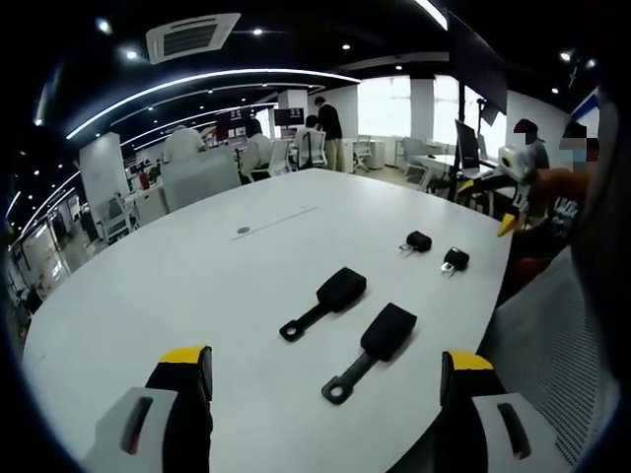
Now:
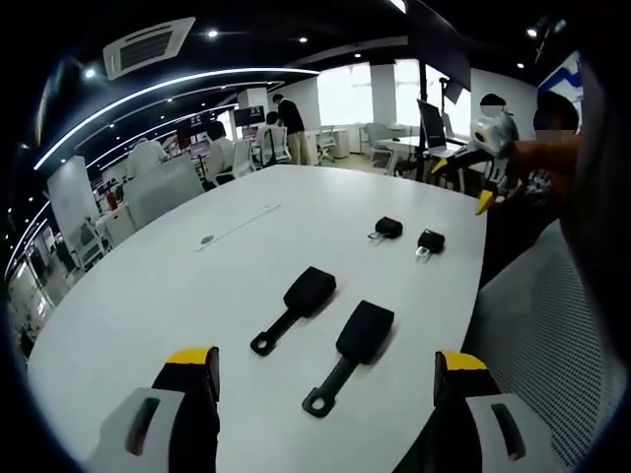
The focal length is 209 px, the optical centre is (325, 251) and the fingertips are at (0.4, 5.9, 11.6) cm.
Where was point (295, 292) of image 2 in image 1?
[327, 288]
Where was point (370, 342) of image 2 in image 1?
[391, 341]
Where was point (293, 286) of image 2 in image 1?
[326, 283]
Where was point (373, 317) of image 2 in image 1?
[397, 319]
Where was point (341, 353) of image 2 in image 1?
[364, 348]
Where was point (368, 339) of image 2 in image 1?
[390, 338]
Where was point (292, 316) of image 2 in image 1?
[322, 310]
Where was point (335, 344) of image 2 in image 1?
[360, 339]
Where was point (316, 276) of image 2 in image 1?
[349, 276]
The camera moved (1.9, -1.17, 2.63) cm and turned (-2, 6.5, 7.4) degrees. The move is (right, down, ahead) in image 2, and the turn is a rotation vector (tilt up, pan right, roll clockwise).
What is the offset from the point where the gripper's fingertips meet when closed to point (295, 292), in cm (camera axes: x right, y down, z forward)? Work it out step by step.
Same point in image 1: (327, 288)
Lens distortion: too large to triangulate
Depth ≈ 29.3 cm
Right of the camera ≈ -4.3 cm
Down from the camera ≈ 5.9 cm
From the fingertips = (right, down, depth) - fingertips = (-4.3, 5.9, 29.3) - (0.4, 5.9, 11.6) = (-4.7, 0.0, 17.7) cm
Between the fingers? no
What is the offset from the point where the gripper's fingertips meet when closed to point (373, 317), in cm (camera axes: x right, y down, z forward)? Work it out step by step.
Same point in image 1: (397, 319)
Lens distortion: too large to triangulate
Depth ≈ 23.9 cm
Right of the camera ≈ 5.8 cm
Down from the camera ≈ 8.1 cm
From the fingertips = (right, down, depth) - fingertips = (5.8, 8.1, 23.9) - (0.4, 5.9, 11.6) = (5.4, 2.2, 12.3) cm
Between the fingers? no
